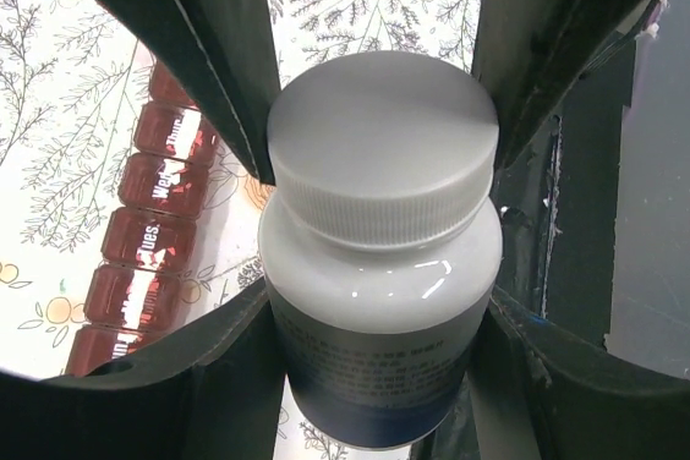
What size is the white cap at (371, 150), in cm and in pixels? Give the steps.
True size ≈ 3.6 cm
Edge pixels: (269, 150), (494, 150)
Size in pixels = 494 − 269 = 225 px
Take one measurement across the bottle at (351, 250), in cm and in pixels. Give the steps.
True size ≈ 4.7 cm
Edge pixels: (259, 250), (500, 250)
Size in pixels = 500 − 259 = 241 px
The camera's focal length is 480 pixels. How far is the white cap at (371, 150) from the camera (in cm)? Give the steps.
Distance from the camera = focal length × true size / size in pixels = 480 × 3.6 / 225 = 7.7 cm
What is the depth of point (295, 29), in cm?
30.2
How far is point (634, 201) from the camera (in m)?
0.360
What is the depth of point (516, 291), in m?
0.317
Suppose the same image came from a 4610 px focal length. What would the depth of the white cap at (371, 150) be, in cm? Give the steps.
Distance from the camera = focal length × true size / size in pixels = 4610 × 3.6 / 225 = 73.8 cm
